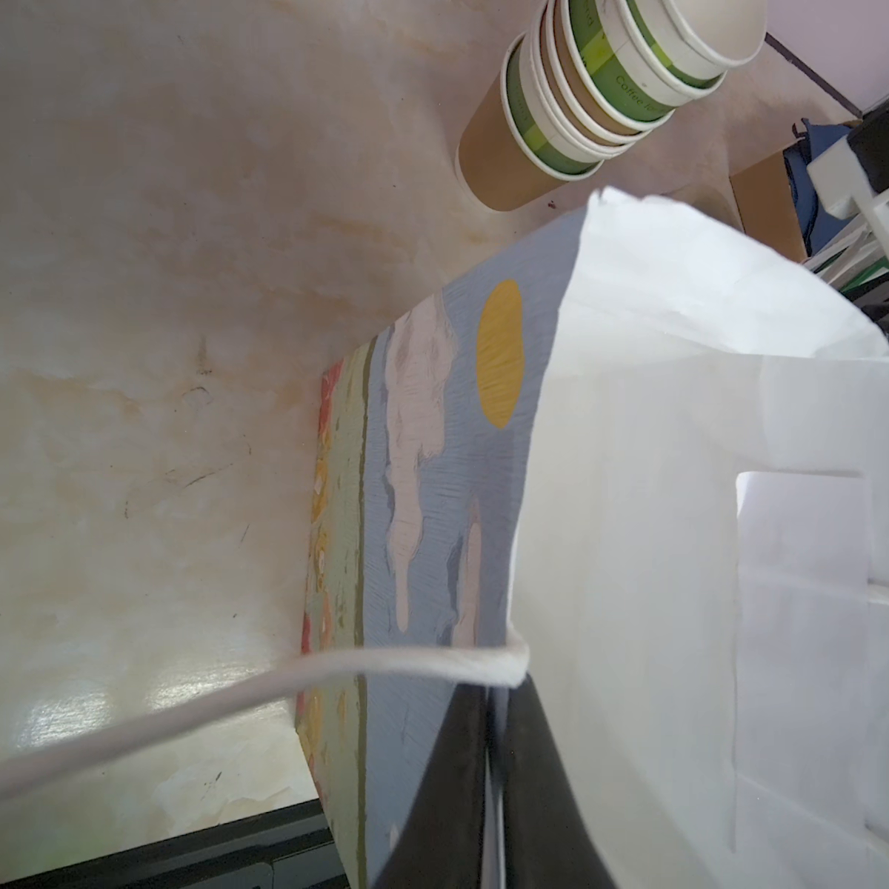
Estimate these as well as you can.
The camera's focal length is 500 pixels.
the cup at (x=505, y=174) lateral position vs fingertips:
right 0.014 meters
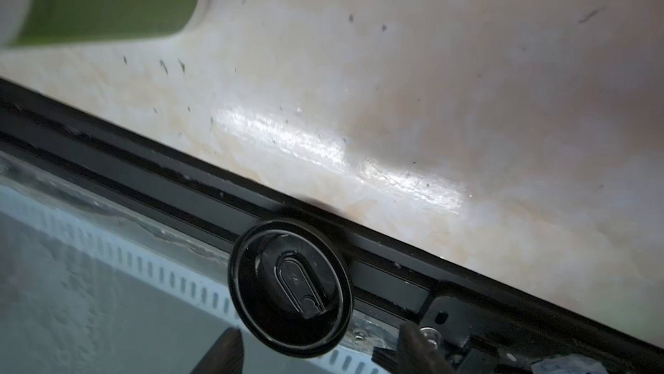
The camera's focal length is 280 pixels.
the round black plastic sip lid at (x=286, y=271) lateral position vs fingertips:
left 0.021 meters
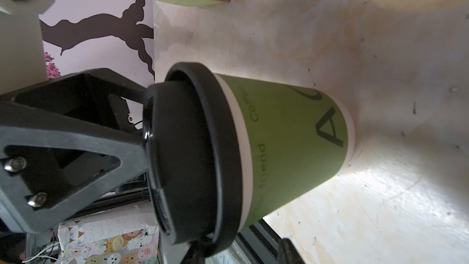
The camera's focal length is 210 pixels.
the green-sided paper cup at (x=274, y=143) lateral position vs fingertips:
right 0.016 meters
